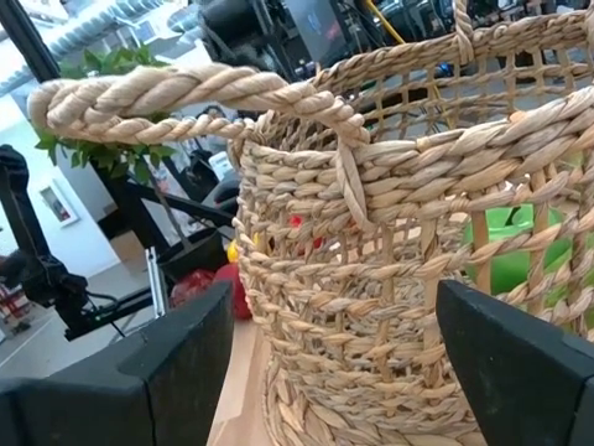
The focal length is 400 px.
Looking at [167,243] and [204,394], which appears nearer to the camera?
[204,394]

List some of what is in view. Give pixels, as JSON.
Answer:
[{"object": "rope handle", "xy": [185, 91]}]

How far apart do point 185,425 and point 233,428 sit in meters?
0.35

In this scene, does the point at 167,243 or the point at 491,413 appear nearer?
the point at 491,413

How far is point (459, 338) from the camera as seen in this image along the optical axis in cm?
9.3

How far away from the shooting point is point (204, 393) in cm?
8.2

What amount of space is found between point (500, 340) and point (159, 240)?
2.537 feet

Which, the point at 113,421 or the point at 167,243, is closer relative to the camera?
the point at 113,421

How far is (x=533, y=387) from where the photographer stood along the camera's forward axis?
6.8 centimetres

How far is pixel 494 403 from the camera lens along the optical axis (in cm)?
8.0

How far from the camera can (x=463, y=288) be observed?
9.7 centimetres

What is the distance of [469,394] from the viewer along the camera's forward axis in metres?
0.09

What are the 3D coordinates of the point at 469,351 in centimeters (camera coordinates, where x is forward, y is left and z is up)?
(8.8, -3.8, -2.8)

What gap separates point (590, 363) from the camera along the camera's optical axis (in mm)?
61

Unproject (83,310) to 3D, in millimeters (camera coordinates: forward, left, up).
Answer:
(854, 448, -183)

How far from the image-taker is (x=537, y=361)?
67 millimetres

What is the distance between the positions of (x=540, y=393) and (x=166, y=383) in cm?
6.2
